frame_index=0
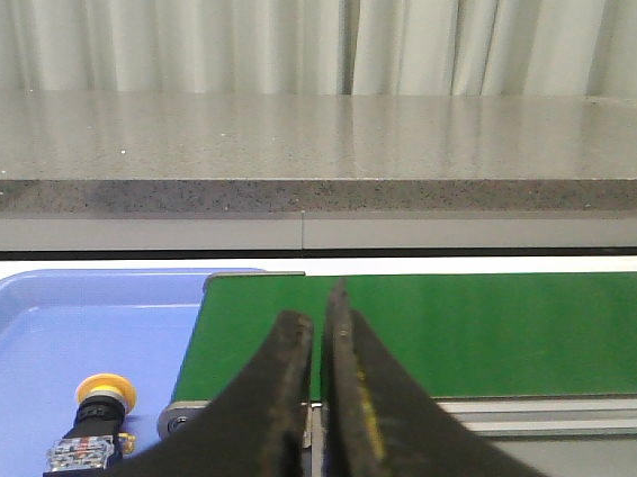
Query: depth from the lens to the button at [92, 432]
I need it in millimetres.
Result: Around 339 mm
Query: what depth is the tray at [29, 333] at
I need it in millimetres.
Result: Around 484 mm
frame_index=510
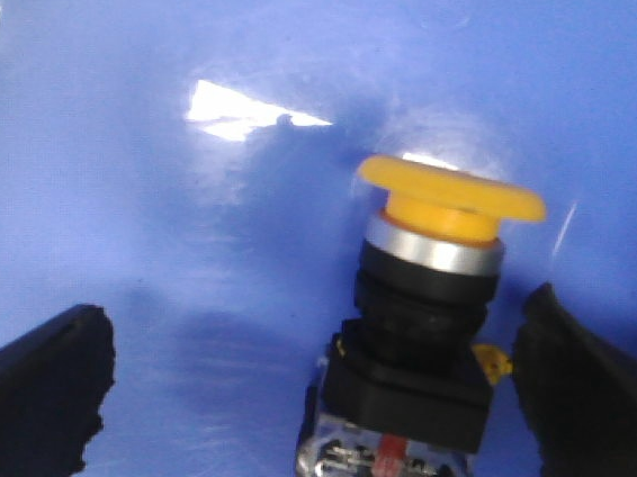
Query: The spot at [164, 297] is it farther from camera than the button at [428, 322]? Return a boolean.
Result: True
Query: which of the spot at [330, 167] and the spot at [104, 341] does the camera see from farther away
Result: The spot at [330, 167]
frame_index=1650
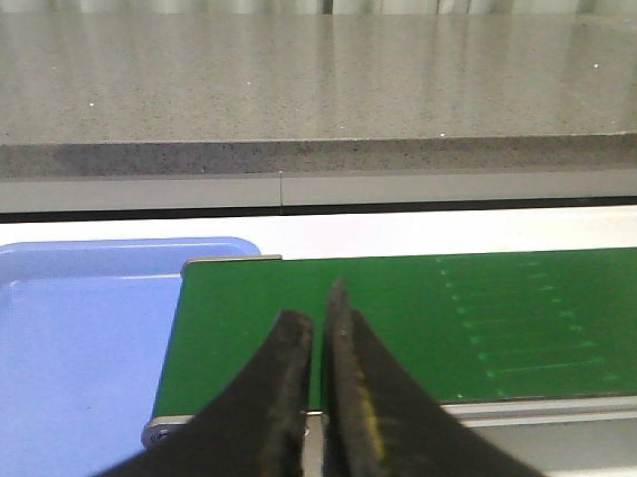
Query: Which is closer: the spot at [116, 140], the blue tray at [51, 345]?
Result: The blue tray at [51, 345]
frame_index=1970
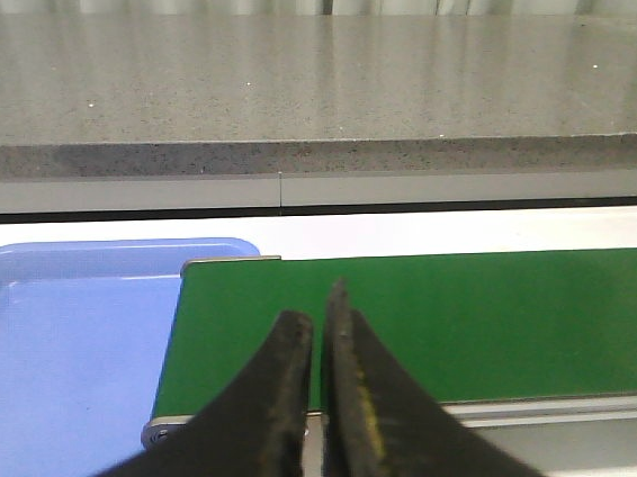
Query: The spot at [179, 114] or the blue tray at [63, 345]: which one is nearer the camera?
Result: The blue tray at [63, 345]
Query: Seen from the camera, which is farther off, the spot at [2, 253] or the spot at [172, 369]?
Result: The spot at [2, 253]
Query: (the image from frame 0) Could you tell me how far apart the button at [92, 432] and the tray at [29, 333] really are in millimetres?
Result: Around 187 mm
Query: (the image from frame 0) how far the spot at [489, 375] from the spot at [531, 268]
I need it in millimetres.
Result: Around 317 mm
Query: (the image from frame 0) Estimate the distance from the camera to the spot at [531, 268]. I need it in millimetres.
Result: Around 609 mm
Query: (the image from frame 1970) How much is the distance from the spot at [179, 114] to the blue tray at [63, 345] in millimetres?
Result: Around 304 mm
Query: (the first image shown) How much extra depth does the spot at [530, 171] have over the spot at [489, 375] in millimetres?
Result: Around 295 mm
